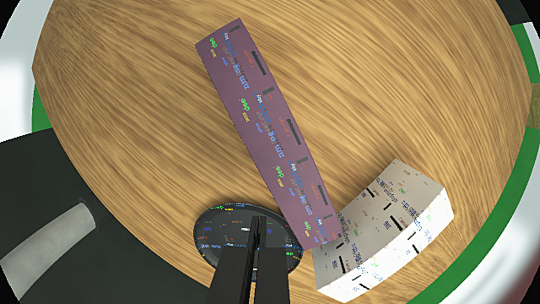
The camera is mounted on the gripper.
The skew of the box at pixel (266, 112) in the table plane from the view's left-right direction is 63°.
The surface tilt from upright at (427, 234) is 90°.
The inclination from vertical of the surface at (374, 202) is 0°.
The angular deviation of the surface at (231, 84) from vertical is 90°.
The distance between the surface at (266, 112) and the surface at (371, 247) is 14.5 cm.
